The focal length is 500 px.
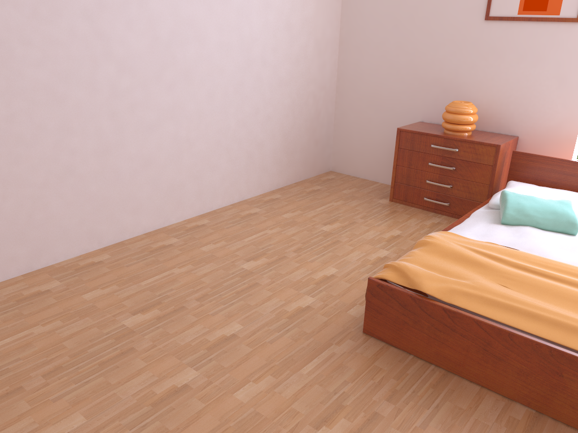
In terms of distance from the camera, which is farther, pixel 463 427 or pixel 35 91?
pixel 35 91

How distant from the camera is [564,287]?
7.10 ft

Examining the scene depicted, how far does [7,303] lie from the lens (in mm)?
2542

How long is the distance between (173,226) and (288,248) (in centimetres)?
88

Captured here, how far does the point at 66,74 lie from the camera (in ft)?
8.97

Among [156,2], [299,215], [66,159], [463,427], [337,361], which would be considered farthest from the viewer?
[299,215]

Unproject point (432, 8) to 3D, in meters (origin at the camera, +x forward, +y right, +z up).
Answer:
(3.98, 1.14, 1.66)

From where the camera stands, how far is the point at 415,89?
13.9 feet

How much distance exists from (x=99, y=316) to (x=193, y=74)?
5.77 feet

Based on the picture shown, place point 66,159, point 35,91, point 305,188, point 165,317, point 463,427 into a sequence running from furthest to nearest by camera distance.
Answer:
1. point 305,188
2. point 66,159
3. point 35,91
4. point 165,317
5. point 463,427

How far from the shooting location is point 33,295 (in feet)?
8.62

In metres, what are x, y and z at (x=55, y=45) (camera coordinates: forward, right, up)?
(2.65, -1.24, 0.90)

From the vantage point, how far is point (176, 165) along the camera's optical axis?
3.49m

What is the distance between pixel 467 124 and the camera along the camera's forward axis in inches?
148

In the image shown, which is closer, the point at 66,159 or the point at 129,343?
the point at 129,343

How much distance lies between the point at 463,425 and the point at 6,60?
8.69 feet

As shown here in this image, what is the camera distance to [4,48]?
247 centimetres

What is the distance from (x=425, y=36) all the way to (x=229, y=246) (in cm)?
238

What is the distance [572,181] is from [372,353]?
2.14 m

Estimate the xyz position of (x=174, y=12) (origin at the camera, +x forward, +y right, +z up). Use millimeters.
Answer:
(3163, -722, 1293)

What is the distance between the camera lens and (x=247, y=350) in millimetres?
2239

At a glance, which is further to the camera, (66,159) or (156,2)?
(156,2)

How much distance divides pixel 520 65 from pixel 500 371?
2565 mm
